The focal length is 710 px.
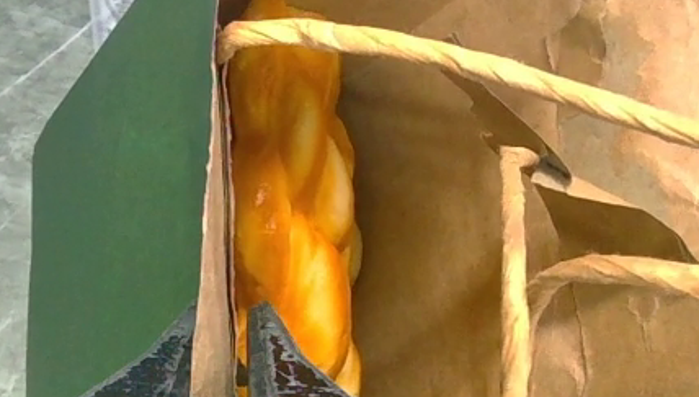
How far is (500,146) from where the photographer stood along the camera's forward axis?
0.22 m

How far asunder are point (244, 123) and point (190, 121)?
6.0 centimetres

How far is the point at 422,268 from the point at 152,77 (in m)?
0.12

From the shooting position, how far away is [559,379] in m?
0.21

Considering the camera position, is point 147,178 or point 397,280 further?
point 397,280

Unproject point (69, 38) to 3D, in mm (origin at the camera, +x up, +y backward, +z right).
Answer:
(126, -533, -220)

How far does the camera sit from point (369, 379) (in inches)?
9.97

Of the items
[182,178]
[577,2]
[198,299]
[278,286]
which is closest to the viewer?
[198,299]

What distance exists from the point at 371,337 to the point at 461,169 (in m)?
0.07

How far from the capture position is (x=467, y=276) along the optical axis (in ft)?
0.77

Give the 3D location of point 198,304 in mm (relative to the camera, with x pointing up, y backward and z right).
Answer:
(-18, -118, -26)

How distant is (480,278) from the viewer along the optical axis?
0.753ft

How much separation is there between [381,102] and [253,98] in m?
0.06

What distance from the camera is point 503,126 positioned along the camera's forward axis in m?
0.22

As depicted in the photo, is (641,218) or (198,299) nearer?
(198,299)

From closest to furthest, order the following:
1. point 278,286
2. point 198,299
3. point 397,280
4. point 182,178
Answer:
point 198,299
point 182,178
point 278,286
point 397,280

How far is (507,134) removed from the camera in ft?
0.73

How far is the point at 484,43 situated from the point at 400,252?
2.96 inches

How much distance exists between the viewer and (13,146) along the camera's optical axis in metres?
0.49

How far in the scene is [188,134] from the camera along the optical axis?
0.14 meters

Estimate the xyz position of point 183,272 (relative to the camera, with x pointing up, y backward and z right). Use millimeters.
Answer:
(-15, -137, -33)

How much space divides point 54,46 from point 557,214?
44.3 centimetres

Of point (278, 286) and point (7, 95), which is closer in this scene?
point (278, 286)
